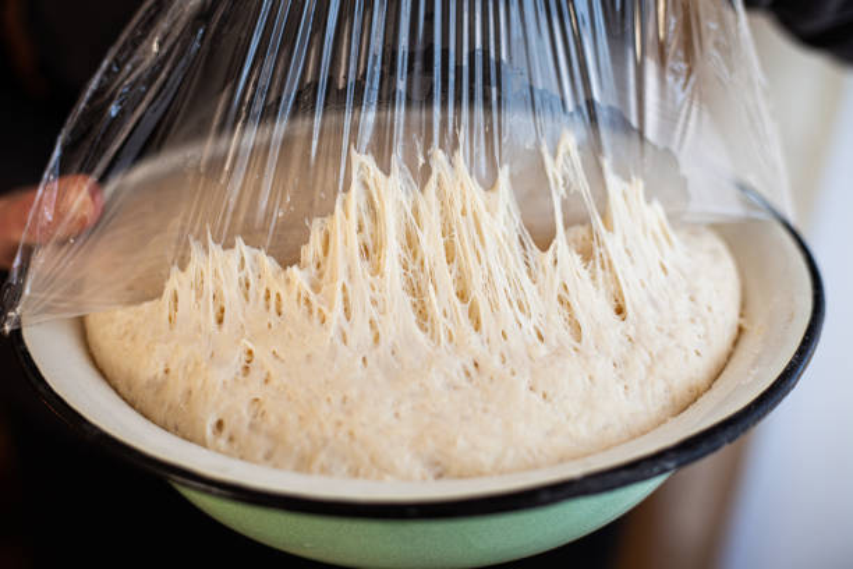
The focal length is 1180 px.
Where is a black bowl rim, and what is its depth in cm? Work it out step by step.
Pixel: (475, 504)
Endpoints: (63, 420), (788, 392)
Span in the image = sqrt((788 - 63)^2 + (420 - 392)^2) = 726 px
Real span: about 25.7 cm
Depth = focal length * real span / span in the image = 1180 * 25.7 / 726 = 41.8 cm
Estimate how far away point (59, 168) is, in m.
0.54
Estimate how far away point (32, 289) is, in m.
0.52
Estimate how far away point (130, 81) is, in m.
0.53
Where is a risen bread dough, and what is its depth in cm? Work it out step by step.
Pixel: (431, 331)
Endpoints: (102, 364), (738, 303)
Span in the image = sqrt((738 - 102)^2 + (364 - 303)^2) = 639 px
Real span: about 26.2 cm
Depth = focal length * real span / span in the image = 1180 * 26.2 / 639 = 48.4 cm
